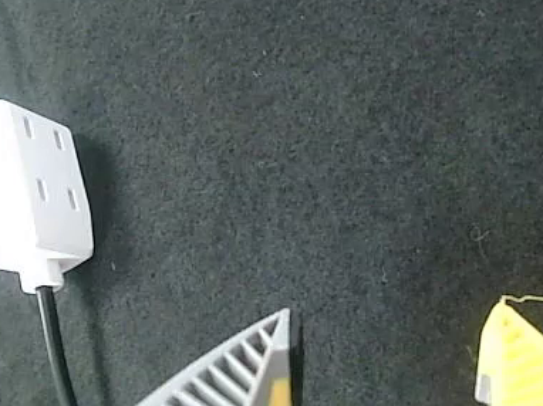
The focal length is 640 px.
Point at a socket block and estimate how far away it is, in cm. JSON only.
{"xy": [24, 190], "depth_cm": 18.8}
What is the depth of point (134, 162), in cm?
20.7
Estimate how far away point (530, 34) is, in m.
0.164
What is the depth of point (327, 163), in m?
0.179
